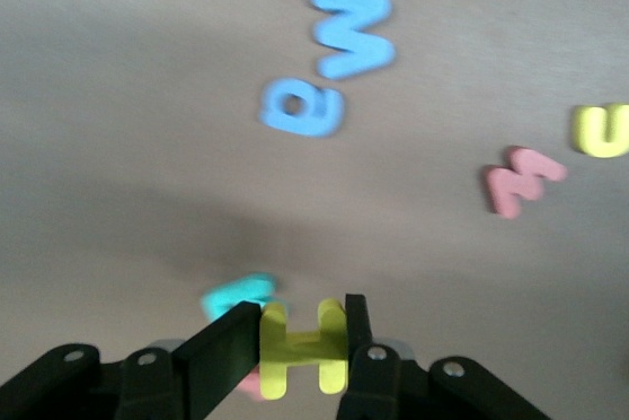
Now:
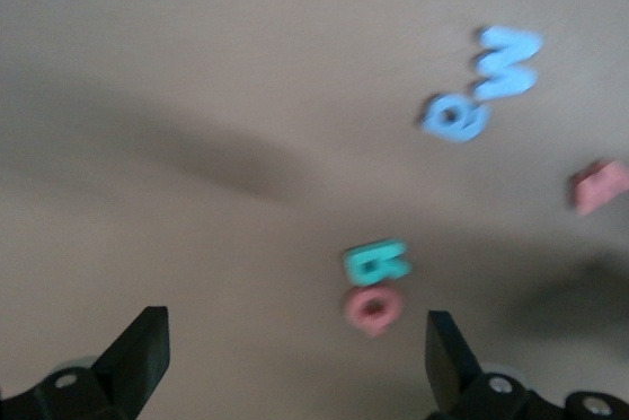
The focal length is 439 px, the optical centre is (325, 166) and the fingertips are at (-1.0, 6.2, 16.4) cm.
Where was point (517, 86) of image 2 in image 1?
[377, 56]
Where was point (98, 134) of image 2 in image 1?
out of view
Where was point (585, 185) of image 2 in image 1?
[502, 180]
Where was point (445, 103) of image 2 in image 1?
[286, 88]
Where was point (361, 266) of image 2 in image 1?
[218, 307]
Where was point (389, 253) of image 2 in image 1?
[253, 294]
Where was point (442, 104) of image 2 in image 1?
[283, 90]
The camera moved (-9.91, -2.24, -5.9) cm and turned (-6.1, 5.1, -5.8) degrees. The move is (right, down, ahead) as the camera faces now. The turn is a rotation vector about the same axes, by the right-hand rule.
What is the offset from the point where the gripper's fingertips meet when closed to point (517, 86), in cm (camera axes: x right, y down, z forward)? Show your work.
Same point in image 1: (377, 56)
Lens distortion: small
With the camera's turn undone = (377, 56) rotated by (6.1, -5.1, 5.8) degrees = (352, 10)
Parallax in x = 352 − 517 = -165 px
Pixels from centre = 352 − 325 = 27 px
Depth = (focal length × move right − pixels from centre × move ahead) ÷ parallax = (439 × (-9.91) − 27 × (-5.9)) ÷ (-165) = (-4350.49 − (-159.3)) ÷ (-165) = -4191.19 ÷ (-165) = 25.4 cm
Right of the camera = (x − centre x) × depth ÷ focal length = (517 − 325) × 25.4 ÷ 439 = 11.1 cm
Down from the camera = (y − centre y) × depth ÷ focal length = (86 − 166) × 25.4 ÷ 439 = -4.6 cm
From the fingertips = (right, down, depth) − fingertips = (11.1, -4.6, 25.4) − (-1.0, 6.2, 16.4) = (12.1, -10.8, 9.0) cm
Is that point where the fingertips would close? no
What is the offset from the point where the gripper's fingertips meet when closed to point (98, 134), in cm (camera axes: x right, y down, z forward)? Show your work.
Same point in image 1: out of view, so can't triangulate
Depth by eye ≈ 24.8 cm
Right of the camera ≈ -13.0 cm
Down from the camera ≈ -1.8 cm
From the fingertips = (right, down, depth) − fingertips = (-13.0, -1.8, 24.8) − (-1.0, 6.2, 16.4) = (-12.0, -8.0, 8.4) cm
Is that point where the fingertips would close? no
